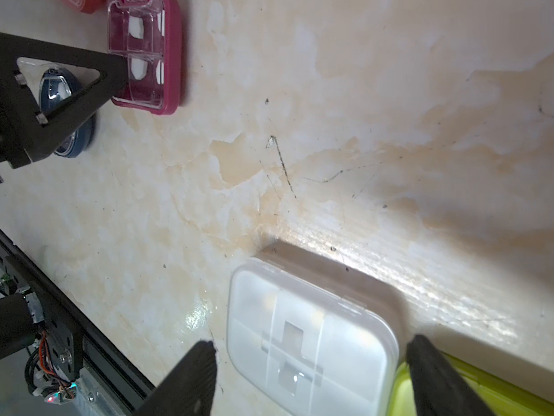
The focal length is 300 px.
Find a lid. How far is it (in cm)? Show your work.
Pixel: (311, 347)
Edge pixels: (228, 315), (388, 395)
Size in the image = sqrt((388 - 228)**2 + (395 - 315)**2) = 179 px
Real size ~ 9.7 cm
Depth = focal length * real size / size in the image = 300 * 9.7 / 179 = 16.3 cm
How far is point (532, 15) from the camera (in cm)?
11.0
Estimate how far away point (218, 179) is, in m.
0.201
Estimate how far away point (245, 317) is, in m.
0.175
